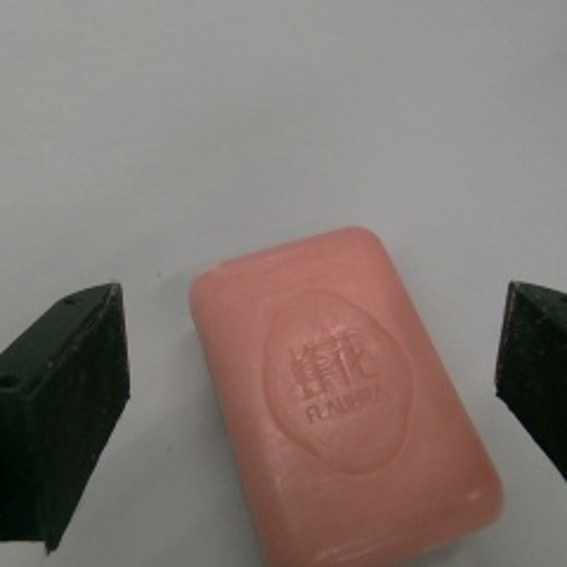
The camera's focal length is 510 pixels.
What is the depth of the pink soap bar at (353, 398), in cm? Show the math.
True size ≈ 5.0 cm
Endpoints: (232, 437), (442, 371)
Apparent size = √((442 − 232)² + (437 − 371)²) = 220 px
Depth = focal length × true size ÷ apparent size = 510 × 5.0 ÷ 220 = 11.6 cm
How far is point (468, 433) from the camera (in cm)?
11.0
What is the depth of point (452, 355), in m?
0.15
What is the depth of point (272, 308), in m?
0.12
